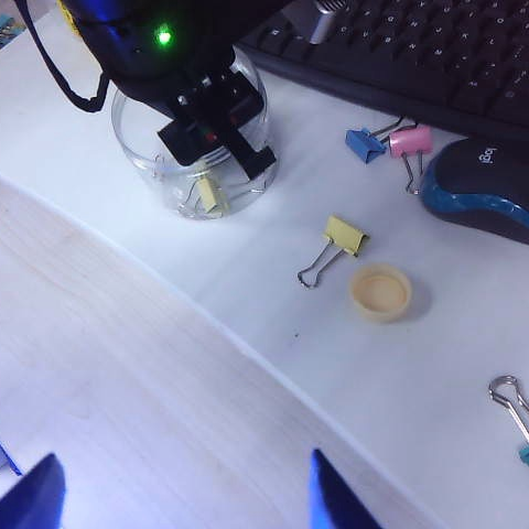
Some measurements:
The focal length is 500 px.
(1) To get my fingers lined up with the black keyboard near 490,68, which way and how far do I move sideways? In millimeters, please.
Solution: Right by 169 mm
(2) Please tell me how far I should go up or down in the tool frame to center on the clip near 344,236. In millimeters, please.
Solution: Down by 66 mm
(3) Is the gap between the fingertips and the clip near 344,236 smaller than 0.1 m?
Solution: No
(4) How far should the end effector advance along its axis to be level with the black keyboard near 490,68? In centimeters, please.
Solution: 28.9 cm
